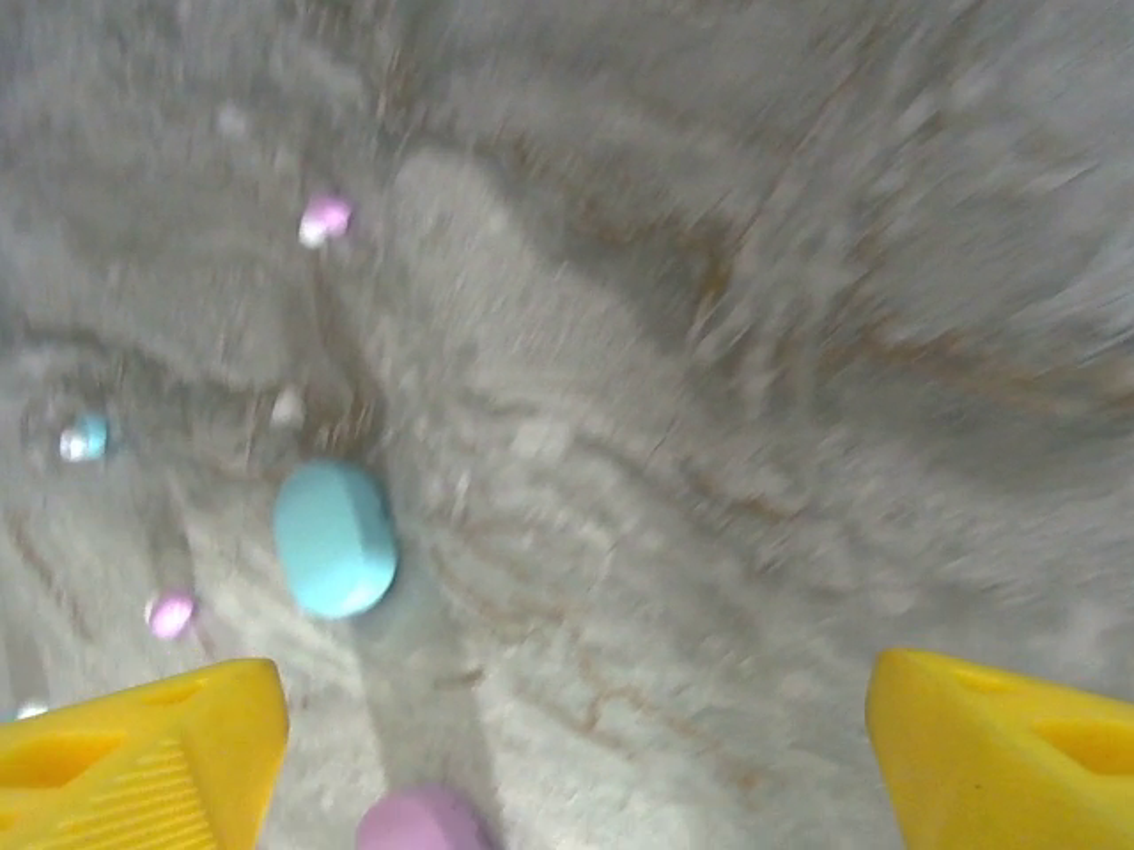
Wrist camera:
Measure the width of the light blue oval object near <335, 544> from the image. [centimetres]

4.5 centimeters.

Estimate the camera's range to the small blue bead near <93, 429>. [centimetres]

36.5 centimeters.

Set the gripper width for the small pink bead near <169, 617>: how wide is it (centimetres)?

2.4 centimeters.

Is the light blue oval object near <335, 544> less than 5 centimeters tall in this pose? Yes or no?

Yes.

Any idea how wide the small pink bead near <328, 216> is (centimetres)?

2.4 centimeters.

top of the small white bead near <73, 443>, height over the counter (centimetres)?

1.9 centimeters.

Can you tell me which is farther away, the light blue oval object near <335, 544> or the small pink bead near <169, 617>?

The small pink bead.

